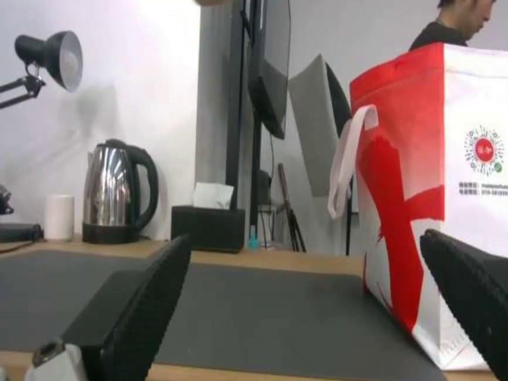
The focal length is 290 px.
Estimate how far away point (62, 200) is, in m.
0.804
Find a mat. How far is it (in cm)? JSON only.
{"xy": [246, 317], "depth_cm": 43.2}
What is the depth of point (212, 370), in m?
0.303
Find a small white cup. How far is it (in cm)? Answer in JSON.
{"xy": [58, 216], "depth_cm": 79.6}
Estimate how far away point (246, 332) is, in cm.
38.7
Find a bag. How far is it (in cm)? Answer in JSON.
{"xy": [469, 176], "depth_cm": 32.9}
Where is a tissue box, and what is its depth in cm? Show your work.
Location: (208, 226)
Edge pixels: (171, 226), (244, 231)
Span in the image = √((244 - 171)² + (231 - 226)²) = 73 px
True span ≈ 21.7 cm
Distance from the camera = focal length × true span / span in the image = 290 × 21.7 / 73 = 86.2 cm
